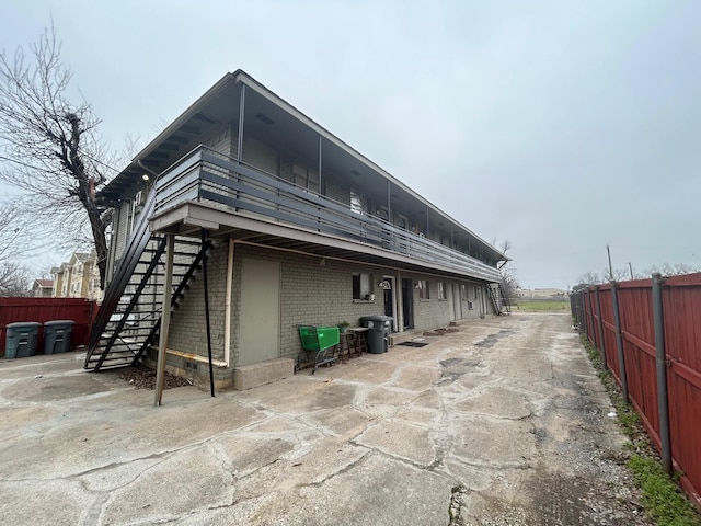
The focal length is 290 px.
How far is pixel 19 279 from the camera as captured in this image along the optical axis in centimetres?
2659

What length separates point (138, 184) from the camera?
11430mm

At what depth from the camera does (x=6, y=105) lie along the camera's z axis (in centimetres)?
1088

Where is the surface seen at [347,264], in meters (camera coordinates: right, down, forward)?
(-0.09, 0.05, 9.62)

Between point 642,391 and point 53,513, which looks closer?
point 53,513

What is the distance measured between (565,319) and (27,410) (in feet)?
86.5

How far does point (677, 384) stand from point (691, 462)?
596mm

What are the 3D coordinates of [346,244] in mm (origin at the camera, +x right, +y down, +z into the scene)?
(-97, -459, 7461)

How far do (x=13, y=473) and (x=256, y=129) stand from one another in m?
7.10

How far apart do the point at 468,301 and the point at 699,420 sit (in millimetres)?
20704

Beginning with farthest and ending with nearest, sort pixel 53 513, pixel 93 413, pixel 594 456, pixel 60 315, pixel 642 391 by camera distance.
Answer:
pixel 60 315 → pixel 93 413 → pixel 642 391 → pixel 594 456 → pixel 53 513

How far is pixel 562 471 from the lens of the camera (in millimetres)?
2848

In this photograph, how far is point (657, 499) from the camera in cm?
232

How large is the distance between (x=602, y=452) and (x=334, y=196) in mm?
8922

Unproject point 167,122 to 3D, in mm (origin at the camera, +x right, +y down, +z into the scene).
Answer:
(-10260, -7871, 16438)

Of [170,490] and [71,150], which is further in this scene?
[71,150]

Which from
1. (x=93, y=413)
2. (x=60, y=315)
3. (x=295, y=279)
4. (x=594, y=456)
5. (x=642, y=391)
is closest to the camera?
(x=594, y=456)

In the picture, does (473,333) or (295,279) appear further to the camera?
(473,333)

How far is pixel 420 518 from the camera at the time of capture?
224cm

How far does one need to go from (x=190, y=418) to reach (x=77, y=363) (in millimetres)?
6899

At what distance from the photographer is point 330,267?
29.1 ft

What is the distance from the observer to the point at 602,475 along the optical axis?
9.07ft

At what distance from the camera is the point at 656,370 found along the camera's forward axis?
2.92 meters
